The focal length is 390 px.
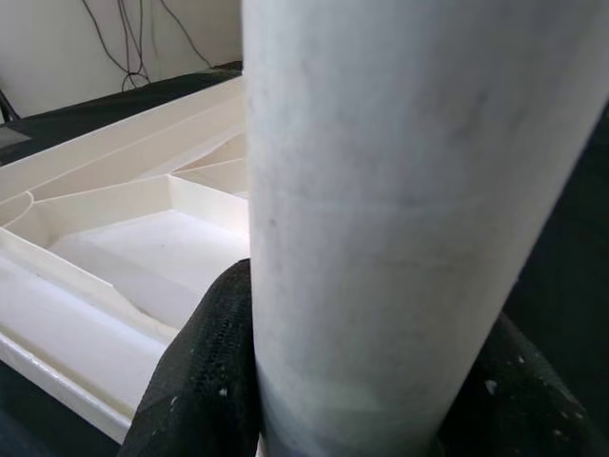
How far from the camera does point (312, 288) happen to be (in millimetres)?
52

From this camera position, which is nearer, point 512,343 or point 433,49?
point 433,49

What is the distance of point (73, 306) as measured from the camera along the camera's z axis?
16.7cm

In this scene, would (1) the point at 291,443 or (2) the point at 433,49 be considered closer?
(2) the point at 433,49

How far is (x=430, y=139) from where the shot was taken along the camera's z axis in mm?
45

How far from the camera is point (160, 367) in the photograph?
62mm

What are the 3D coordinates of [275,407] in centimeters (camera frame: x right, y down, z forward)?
(-0.5, 3.0, 6.3)

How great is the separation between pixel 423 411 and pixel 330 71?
5.0 centimetres

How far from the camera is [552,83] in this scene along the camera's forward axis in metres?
0.042

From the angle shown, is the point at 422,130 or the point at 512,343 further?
the point at 512,343

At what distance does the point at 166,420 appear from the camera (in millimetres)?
54

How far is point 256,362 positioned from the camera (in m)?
0.064

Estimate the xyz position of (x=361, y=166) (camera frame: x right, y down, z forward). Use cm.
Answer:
(0.7, -0.7, 4.7)

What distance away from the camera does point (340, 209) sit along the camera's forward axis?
0.050 m

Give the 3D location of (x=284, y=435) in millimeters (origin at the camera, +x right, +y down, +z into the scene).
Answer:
(-3, 35, 64)

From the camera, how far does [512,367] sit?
60mm

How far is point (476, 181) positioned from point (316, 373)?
1.33 inches

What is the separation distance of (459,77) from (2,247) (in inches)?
8.85

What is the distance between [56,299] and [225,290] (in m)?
0.138
